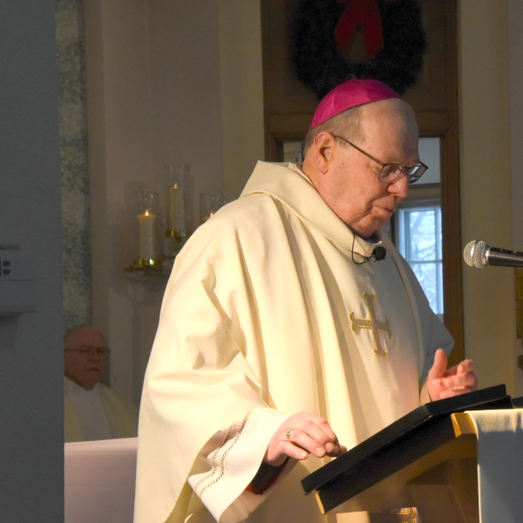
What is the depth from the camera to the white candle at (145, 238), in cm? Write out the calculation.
Edge pixels: (147, 210), (147, 265)
Real span across the view ≈ 34.6 cm
Span in pixels = 265 - 210 = 55 px
Focal length ≈ 1800 px
Depth = focal length × real span / span in pixels = 1800 × 34.6 / 55 = 1132.4 cm
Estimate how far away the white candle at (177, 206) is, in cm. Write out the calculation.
Edge pixels: (176, 182), (176, 236)
Real span across the view ≈ 34.8 cm
Span in pixels = 236 - 182 = 54 px
Depth = focal length × real span / span in pixels = 1800 × 34.8 / 54 = 1160.0 cm
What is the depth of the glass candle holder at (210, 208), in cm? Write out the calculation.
Edge pixels: (203, 192), (203, 223)
Real span across the view ≈ 19.8 cm
Span in pixels = 223 - 192 = 31 px
Depth = focal length × real span / span in pixels = 1800 × 19.8 / 31 = 1149.7 cm
